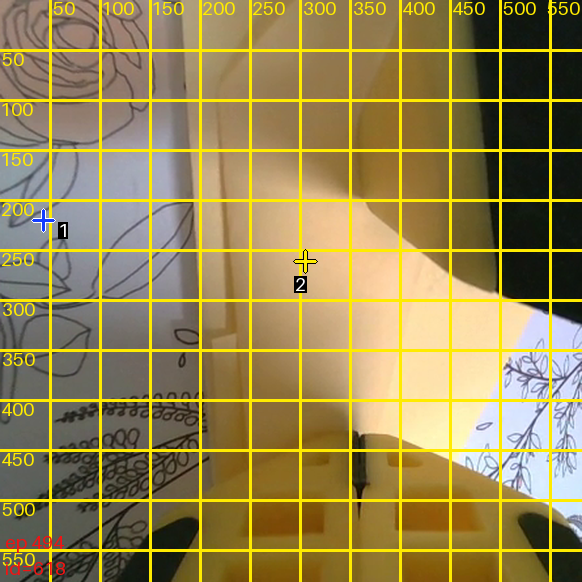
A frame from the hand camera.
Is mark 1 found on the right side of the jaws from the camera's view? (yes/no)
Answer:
No
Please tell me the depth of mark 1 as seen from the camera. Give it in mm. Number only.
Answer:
72
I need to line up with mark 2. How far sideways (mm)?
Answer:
10 left
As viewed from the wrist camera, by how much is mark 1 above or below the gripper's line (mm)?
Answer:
47 up
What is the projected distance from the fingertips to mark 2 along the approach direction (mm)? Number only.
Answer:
17
